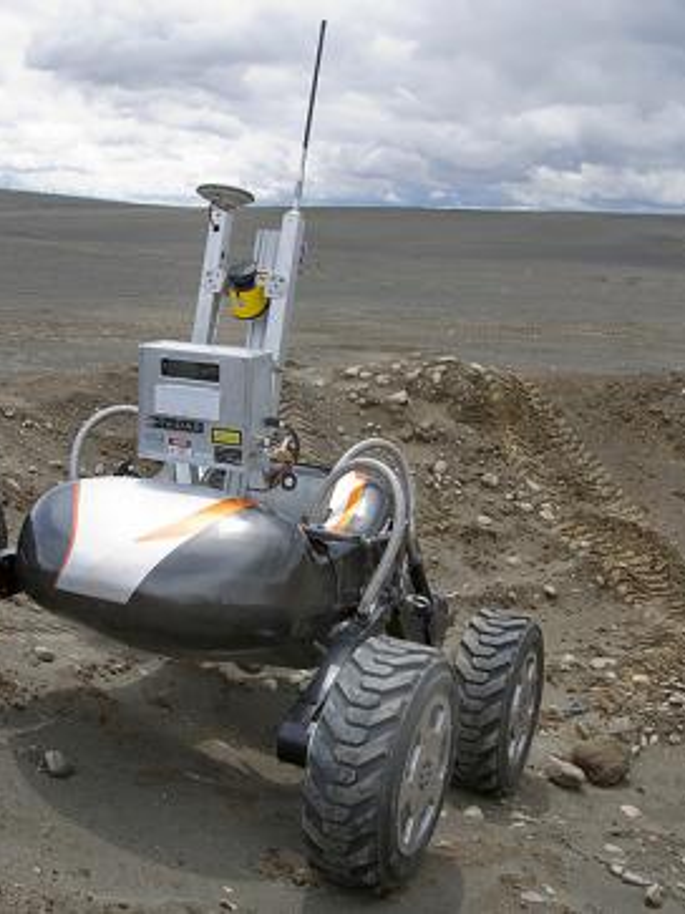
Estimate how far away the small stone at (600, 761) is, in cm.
670.3
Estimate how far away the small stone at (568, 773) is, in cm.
650.0
